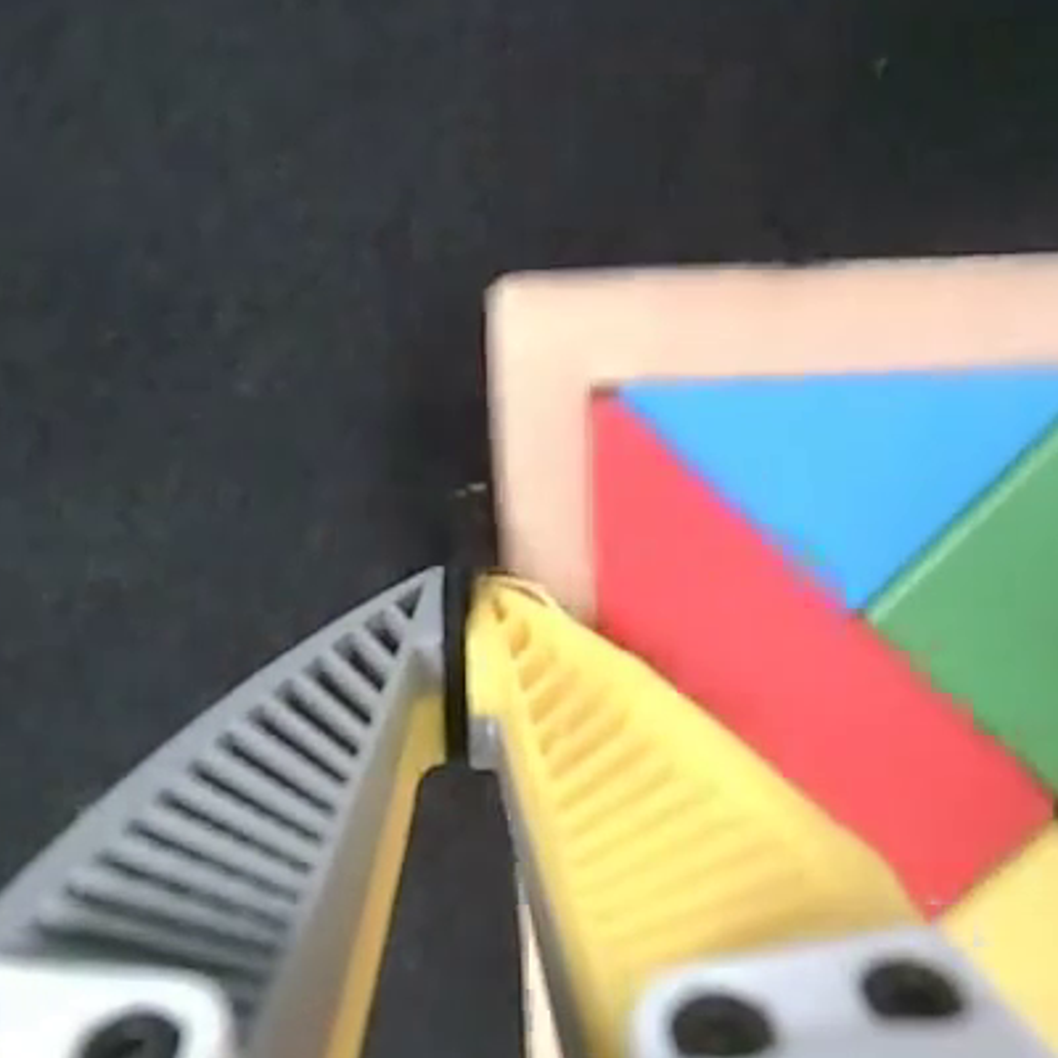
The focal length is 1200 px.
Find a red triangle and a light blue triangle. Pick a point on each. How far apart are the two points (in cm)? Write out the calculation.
Red triangle: at (699, 596), depth ≈ 12.5 cm
Light blue triangle: at (853, 466), depth ≈ 12.2 cm
Offset in the image plane ≈ 2.0 cm
Depth offset = 12.5 - 12.2 = 0.3 cm
Distance = sqrt(offset in the image plane^2 + depth offset^2) = sqrt(2.0^2 + 0.3^2) = 2.0 cm
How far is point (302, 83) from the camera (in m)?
0.113
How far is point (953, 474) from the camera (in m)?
0.122
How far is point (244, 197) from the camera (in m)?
0.115
